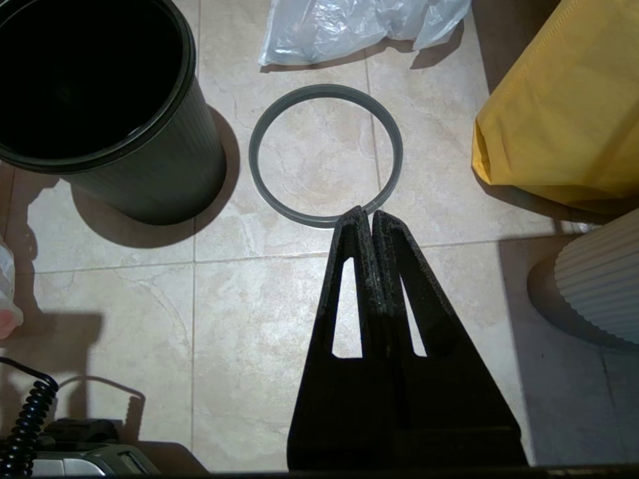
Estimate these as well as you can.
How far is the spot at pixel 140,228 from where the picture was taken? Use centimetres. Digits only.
70.6
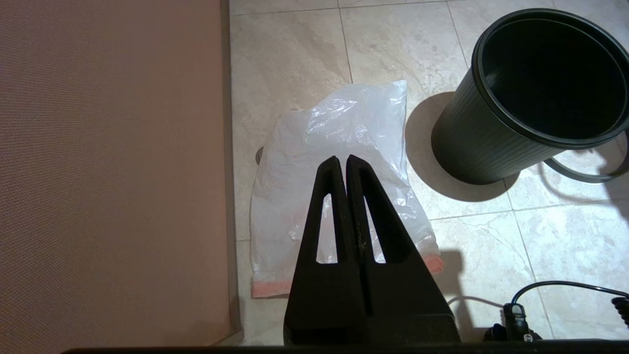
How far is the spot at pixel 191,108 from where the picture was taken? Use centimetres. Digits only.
48.1
